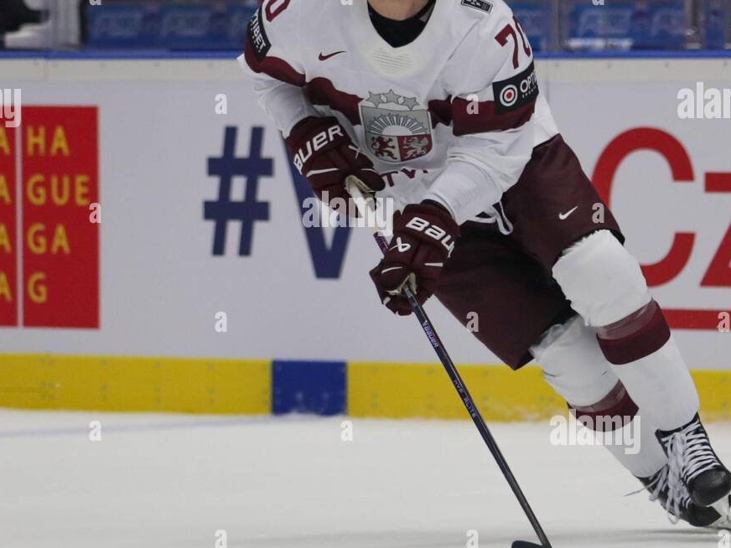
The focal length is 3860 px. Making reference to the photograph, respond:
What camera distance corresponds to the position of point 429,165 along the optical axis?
7.88 metres

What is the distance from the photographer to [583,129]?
1103 cm

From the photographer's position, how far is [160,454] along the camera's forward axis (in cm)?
1022

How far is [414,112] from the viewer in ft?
25.2

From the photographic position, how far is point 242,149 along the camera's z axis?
11442mm

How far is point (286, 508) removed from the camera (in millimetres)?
8698

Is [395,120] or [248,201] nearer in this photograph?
[395,120]

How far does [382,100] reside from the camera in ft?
25.3

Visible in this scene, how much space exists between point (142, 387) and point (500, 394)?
1.18m

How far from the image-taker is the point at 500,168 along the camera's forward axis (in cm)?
753

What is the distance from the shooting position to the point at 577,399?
8.01 m

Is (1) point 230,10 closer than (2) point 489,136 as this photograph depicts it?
No

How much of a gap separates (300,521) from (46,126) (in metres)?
3.57

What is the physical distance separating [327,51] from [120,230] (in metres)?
3.95

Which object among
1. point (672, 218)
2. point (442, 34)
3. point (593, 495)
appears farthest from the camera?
point (672, 218)

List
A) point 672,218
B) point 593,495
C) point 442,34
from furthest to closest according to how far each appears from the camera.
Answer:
point 672,218, point 593,495, point 442,34

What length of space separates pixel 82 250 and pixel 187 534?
3687 millimetres

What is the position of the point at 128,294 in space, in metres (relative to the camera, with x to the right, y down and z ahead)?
(-0.71, 0.06, 11.61)

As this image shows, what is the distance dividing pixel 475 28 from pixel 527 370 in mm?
3498

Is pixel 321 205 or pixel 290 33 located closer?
pixel 290 33

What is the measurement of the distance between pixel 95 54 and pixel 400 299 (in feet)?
14.5

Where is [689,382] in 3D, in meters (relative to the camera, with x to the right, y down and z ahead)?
(0.66, 0.22, 7.83)

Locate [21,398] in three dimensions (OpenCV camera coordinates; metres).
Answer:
(-1.04, 0.38, 11.67)
